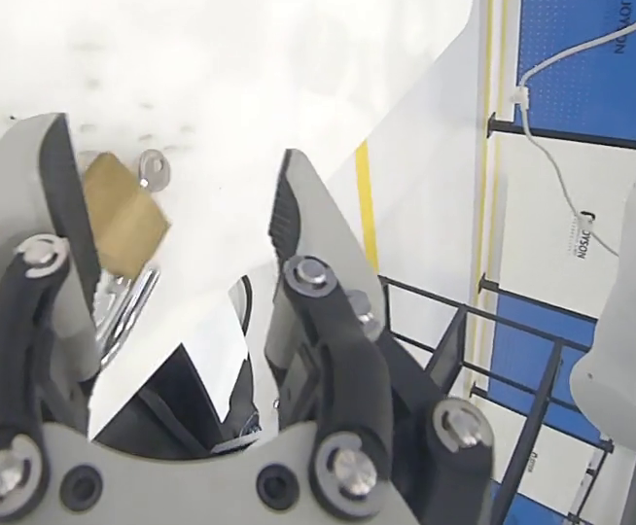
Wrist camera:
| the shackle at (124,307) z distance from camera (mm) | 200 |
| 3D dist the padlock at (124,230) to the shackle at (124,307) (mm) | 47 |
| measured depth of the padlock at (124,230) (mm) | 168 |
| nearer the camera, the key at (156,168) or the spot at pixel (385,391) | spot at pixel (385,391) |
